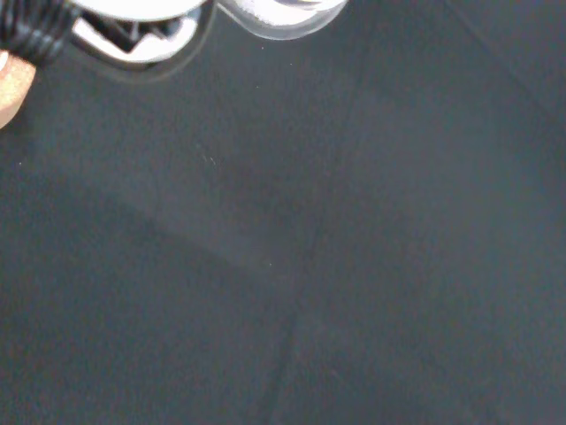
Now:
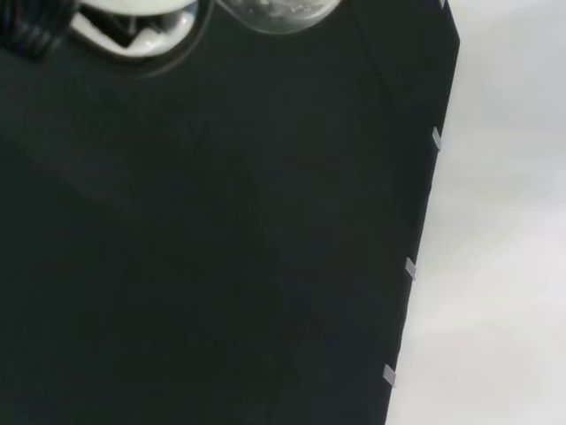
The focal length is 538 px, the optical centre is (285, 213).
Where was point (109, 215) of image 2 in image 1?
[253, 277]
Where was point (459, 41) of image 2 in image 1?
out of view
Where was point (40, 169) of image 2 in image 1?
[179, 242]
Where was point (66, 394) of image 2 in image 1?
out of view
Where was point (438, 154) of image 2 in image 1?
out of view
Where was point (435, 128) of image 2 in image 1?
out of view
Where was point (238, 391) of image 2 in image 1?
out of view
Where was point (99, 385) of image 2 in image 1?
out of view
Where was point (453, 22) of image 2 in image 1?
out of view
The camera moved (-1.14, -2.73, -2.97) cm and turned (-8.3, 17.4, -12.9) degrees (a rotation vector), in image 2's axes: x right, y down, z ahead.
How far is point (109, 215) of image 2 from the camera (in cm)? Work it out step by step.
Same point in image 1: (253, 277)
Lens distortion: small
With the camera's turn undone = (253, 277) rotated by (8.3, -17.4, 12.9) degrees = (77, 172)
Parallax in y = 172 − 215 = -43 px
Pixels from centre = 172 − 213 = -41 px
Depth = (focal length × move down − pixels from centre × move ahead) / parallax = (538 × (-2.73) − (-41) × (-2.97)) / (-43) = (-1468.74 − 121.77) / (-43) = -1590.51 / (-43) = 37.0 cm
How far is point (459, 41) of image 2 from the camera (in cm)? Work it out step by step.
Same point in image 1: out of view, so can't triangulate
Depth by eye ≈ 106.8 cm
